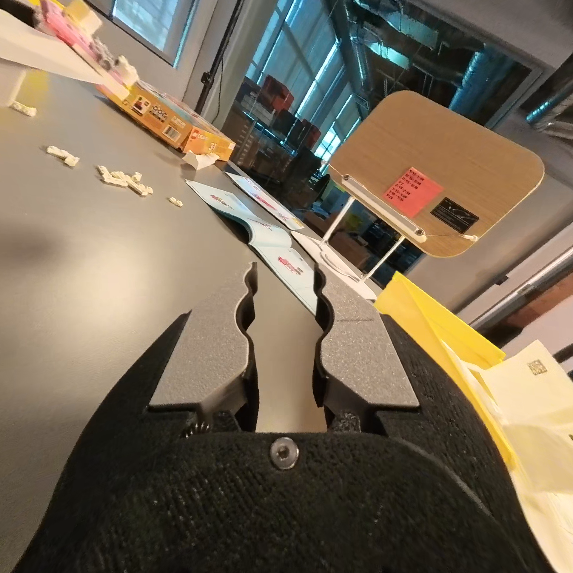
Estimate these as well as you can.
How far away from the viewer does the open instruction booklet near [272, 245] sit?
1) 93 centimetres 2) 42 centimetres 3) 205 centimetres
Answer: 2
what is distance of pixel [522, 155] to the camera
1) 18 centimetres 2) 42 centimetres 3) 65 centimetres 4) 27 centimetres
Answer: 2
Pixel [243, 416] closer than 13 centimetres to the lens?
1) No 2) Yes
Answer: 1
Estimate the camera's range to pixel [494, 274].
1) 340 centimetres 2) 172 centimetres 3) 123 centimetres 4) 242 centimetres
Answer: 1
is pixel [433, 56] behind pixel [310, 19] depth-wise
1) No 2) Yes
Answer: 1
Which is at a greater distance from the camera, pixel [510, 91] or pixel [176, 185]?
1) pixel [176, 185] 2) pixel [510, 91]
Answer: 2
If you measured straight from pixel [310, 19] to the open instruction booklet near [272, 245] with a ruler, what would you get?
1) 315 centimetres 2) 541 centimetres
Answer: 2
